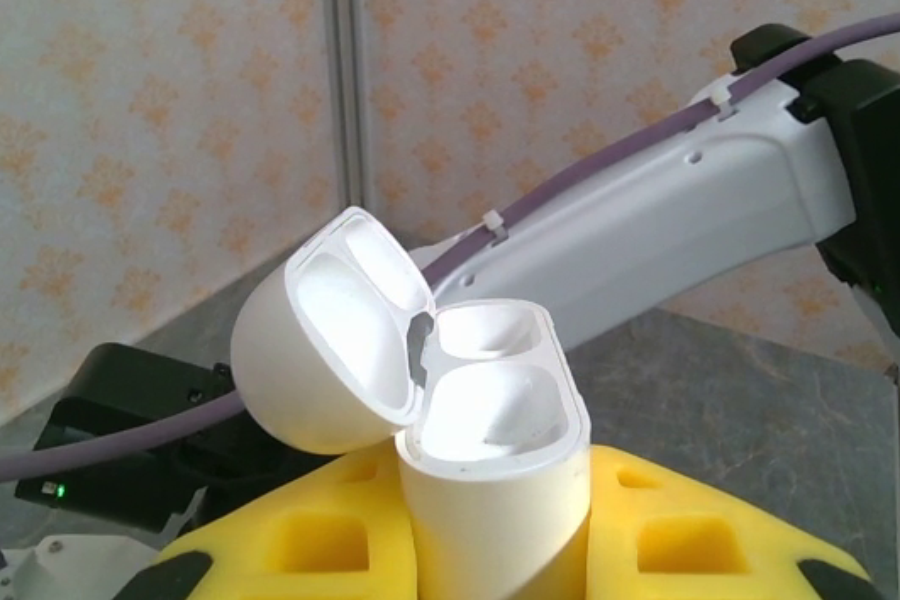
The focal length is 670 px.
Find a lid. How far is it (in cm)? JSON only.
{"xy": [326, 336], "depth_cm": 6.5}
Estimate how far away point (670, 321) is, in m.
0.747
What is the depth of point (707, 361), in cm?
68.8
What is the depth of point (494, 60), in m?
0.797
